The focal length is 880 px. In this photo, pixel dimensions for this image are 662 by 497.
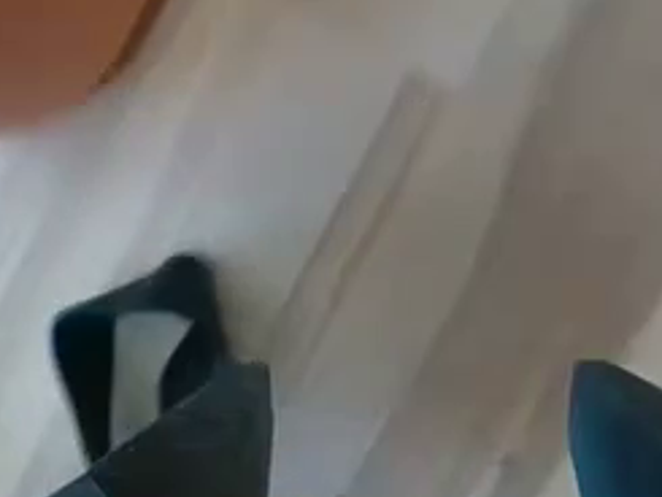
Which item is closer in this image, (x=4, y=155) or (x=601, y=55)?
(x=601, y=55)

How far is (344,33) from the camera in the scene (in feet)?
0.622

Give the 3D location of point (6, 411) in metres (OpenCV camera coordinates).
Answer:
(-0.077, 0.039, 0.210)

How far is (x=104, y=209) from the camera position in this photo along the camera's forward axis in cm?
20.4

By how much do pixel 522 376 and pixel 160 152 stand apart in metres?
0.094

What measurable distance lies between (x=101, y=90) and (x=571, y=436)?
141mm

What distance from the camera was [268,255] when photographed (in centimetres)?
19.4

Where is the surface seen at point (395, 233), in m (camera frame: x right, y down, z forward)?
(0.014, -0.003, 0.187)

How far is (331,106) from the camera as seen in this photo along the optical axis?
0.190 metres

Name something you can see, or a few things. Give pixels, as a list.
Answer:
- small dark band (141, 344)

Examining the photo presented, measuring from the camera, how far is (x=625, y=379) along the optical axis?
0.325ft

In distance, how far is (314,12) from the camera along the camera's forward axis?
19.1 centimetres

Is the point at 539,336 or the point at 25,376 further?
the point at 25,376

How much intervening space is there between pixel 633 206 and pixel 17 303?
0.463 feet

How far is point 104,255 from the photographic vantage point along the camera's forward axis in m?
0.204

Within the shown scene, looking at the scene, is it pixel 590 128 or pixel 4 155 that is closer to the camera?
pixel 590 128

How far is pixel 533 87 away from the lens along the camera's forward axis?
0.589 ft

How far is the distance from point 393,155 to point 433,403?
53 mm
